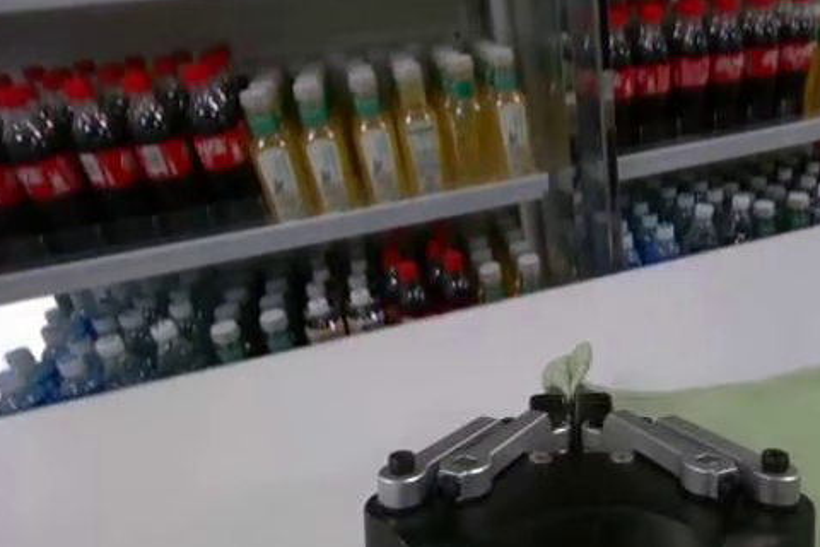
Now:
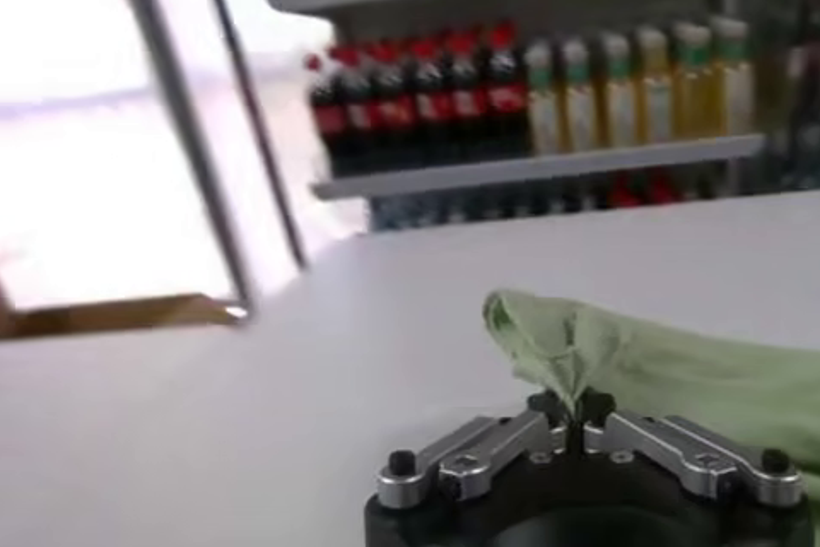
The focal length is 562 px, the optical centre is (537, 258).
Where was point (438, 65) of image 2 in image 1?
[110, 112]
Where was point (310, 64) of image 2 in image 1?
out of view
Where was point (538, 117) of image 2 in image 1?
[270, 172]
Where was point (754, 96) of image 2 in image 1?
[530, 132]
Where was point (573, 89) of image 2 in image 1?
[311, 135]
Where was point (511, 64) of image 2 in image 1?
[219, 106]
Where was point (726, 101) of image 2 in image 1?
[503, 139]
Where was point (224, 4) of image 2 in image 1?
out of view
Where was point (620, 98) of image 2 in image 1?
[375, 142]
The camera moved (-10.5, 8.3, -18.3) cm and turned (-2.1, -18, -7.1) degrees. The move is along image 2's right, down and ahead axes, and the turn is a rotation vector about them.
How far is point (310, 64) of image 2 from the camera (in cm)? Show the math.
Same point in image 1: out of view, so can't triangulate
Depth by eye ≈ 108.9 cm
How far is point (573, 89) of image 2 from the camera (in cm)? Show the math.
Same point in image 1: (311, 135)
Lens distortion: small
Without the rotation = (311, 135) rotated by (2.1, 18, 7.1) degrees = (514, 107)
Shift in x = 514 − 573 = -59 px
Pixels from centre = 514 − 537 = -23 px
Depth = (focal length × move right − pixels from centre × move ahead) ÷ shift = (562 × (-10.5) − (-23) × (-18.3)) ÷ (-59) = (-5901 − 420.9) ÷ (-59) = -6321.9 ÷ (-59) = 107.2 cm
